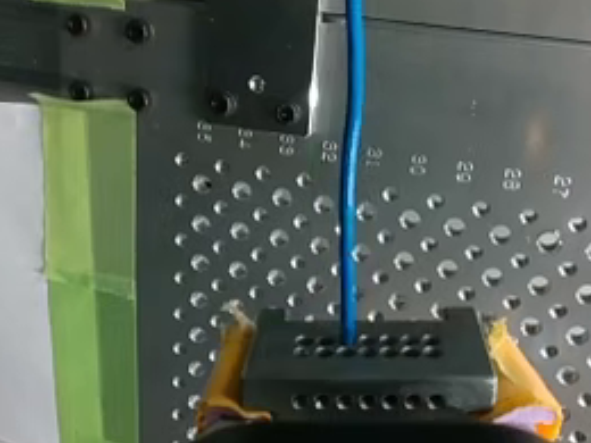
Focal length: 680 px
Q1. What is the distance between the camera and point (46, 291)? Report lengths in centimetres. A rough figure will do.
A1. 37 cm.

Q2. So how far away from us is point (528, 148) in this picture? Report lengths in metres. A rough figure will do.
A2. 0.28 m.

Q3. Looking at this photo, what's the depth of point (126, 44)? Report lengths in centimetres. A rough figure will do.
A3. 32 cm.

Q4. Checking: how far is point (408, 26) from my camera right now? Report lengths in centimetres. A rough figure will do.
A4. 28 cm.

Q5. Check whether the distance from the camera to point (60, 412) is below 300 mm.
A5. No.

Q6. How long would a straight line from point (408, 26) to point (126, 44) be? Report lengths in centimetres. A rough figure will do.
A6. 13 cm.

